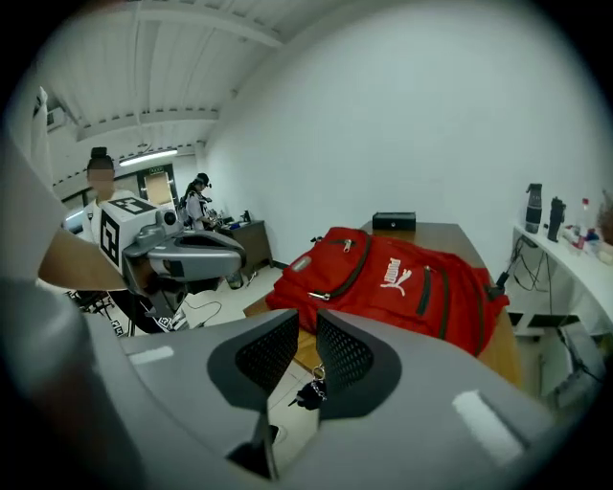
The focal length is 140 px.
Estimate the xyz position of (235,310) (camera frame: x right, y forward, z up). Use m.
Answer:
(-0.822, 1.474, -0.784)

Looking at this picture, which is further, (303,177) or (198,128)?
(198,128)

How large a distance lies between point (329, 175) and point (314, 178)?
158 millimetres

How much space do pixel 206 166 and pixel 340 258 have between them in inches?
169.12

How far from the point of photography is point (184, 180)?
3.129 m

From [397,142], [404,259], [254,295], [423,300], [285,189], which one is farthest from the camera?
[254,295]

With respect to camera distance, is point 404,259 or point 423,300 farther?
point 404,259

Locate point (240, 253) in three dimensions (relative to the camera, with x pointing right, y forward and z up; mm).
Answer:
(-71, 148, -12)

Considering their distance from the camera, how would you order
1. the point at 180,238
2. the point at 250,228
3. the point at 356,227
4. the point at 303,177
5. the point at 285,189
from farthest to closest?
the point at 250,228
the point at 285,189
the point at 303,177
the point at 356,227
the point at 180,238

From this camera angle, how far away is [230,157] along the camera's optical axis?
81.24 inches

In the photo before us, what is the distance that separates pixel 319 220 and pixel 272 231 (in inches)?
33.12

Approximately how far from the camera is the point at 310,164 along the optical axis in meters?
1.168

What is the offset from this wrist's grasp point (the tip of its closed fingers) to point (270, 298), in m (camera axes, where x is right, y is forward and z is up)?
(-0.083, 0.236, -0.086)

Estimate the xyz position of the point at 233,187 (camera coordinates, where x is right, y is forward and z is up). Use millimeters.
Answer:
(-1298, 2306, 976)

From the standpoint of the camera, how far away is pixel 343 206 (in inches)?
44.03

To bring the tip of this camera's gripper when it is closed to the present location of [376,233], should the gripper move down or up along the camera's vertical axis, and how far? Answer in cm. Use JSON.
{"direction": "up", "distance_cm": 9.8}

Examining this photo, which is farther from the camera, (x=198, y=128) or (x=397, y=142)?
(x=198, y=128)

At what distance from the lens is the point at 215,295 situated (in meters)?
1.762

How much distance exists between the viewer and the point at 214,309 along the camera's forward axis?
1.501 metres

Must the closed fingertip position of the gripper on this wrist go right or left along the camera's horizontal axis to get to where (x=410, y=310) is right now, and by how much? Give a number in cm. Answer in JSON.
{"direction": "right", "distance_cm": 17.8}

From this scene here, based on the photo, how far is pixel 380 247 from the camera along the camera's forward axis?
313 mm

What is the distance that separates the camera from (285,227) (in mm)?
1718

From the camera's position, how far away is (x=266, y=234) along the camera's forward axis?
208.6 centimetres

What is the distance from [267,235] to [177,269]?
200.8 cm

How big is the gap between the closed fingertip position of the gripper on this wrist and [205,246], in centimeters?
11.9

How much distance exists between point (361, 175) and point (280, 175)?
893mm

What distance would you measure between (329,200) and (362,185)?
31.9 centimetres
